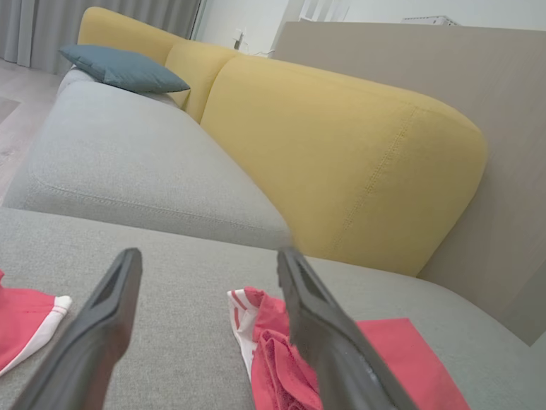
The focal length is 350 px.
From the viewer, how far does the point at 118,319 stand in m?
0.073

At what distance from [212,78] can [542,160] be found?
129.2 centimetres

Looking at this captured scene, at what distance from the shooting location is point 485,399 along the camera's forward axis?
1.274 ft

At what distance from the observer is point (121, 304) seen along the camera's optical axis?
7.6cm

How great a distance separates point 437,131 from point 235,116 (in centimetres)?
73.4

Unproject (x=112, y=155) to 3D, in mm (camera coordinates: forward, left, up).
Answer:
(642, 313, 99)

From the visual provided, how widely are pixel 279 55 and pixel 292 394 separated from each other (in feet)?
5.932

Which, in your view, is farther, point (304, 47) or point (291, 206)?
point (304, 47)

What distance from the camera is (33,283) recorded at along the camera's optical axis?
252mm

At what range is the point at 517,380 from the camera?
46.7cm

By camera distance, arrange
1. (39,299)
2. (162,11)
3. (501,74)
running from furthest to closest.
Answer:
(162,11) > (501,74) > (39,299)

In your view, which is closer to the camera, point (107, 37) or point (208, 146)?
point (208, 146)

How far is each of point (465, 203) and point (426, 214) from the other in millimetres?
109

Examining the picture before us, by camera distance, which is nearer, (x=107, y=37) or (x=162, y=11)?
(x=107, y=37)

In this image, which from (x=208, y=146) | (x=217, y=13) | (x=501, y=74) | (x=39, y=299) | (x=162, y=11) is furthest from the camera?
(x=162, y=11)

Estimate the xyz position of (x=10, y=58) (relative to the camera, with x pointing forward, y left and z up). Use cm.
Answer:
(280.8, 236.4, 136.2)

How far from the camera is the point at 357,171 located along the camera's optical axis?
2.381 feet

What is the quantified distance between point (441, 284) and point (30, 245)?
86.5 cm

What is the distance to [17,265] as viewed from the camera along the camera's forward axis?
0.263 m

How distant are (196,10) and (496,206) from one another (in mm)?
3448

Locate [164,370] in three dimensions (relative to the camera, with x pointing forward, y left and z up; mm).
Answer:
(235, 78, -121)

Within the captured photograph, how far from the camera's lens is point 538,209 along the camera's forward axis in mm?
761

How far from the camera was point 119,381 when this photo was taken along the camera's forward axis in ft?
0.692
